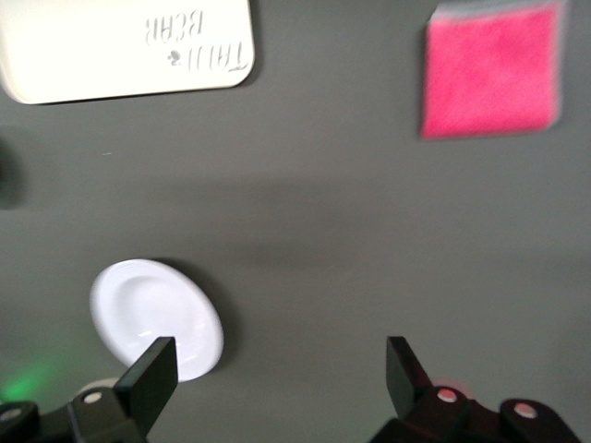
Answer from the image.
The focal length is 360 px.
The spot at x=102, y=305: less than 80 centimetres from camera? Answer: yes
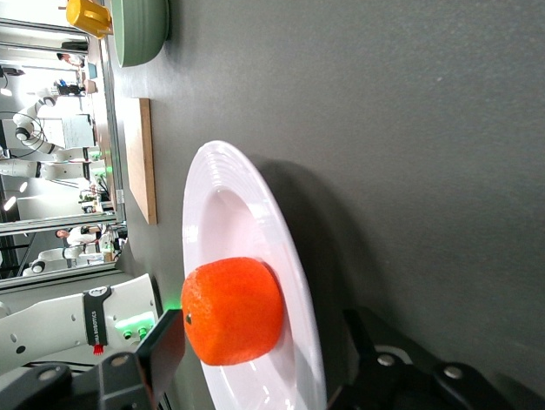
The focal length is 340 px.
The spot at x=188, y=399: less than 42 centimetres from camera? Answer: no
